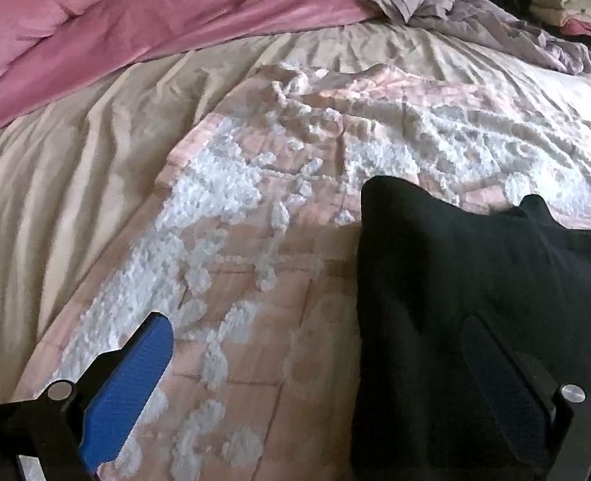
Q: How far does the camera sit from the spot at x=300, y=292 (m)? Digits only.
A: 0.219
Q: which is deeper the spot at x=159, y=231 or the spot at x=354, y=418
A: spot at x=159, y=231
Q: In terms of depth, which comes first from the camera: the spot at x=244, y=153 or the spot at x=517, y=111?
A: spot at x=244, y=153
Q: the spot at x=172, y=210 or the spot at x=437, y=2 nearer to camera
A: spot at x=172, y=210
